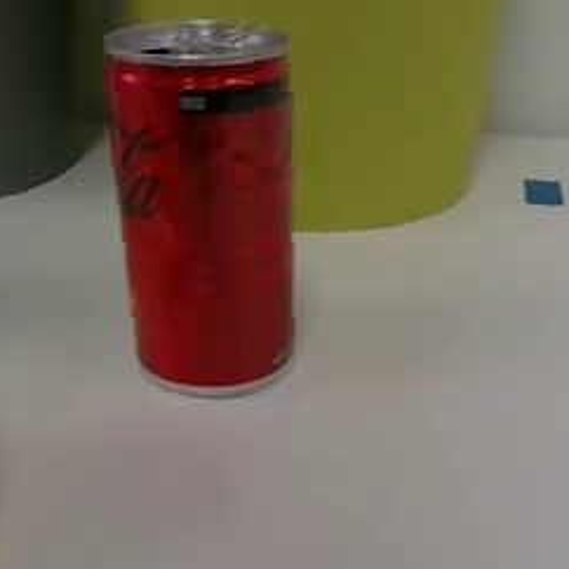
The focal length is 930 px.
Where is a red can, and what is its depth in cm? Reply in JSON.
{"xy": [201, 139], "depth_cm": 24.7}
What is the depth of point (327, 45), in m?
0.372
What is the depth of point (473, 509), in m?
0.249
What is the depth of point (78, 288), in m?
0.362
